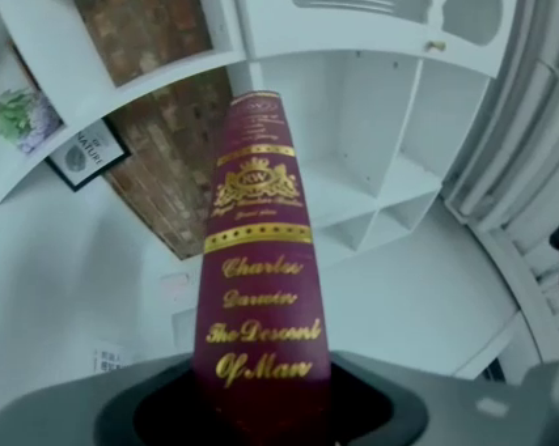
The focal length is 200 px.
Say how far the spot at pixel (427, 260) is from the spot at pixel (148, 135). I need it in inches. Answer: About 61.6 inches.
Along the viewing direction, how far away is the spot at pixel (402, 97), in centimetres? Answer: About 36.8 centimetres.
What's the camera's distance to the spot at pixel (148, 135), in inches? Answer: Its depth is about 19.3 inches.
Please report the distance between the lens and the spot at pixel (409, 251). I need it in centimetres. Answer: 117.9 centimetres.
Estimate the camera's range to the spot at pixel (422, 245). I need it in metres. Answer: About 1.209 metres from the camera.
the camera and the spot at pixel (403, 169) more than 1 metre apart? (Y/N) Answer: N.
